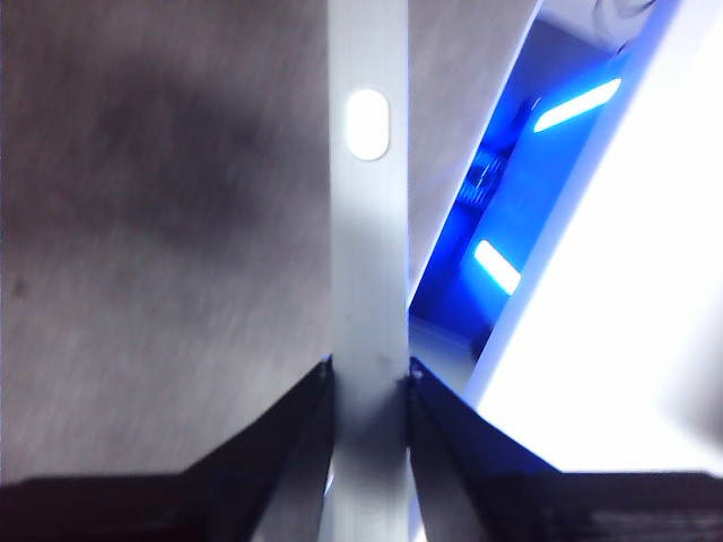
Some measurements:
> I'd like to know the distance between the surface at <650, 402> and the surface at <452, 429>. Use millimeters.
Just about 192 mm.
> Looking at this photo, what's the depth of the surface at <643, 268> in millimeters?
The camera is 227 mm from the surface at <643, 268>.
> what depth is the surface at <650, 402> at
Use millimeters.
Maybe 241 mm.
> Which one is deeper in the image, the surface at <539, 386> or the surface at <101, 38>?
The surface at <539, 386> is the more distant one.
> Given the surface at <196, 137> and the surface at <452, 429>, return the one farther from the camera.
The surface at <196, 137> sits farther back.
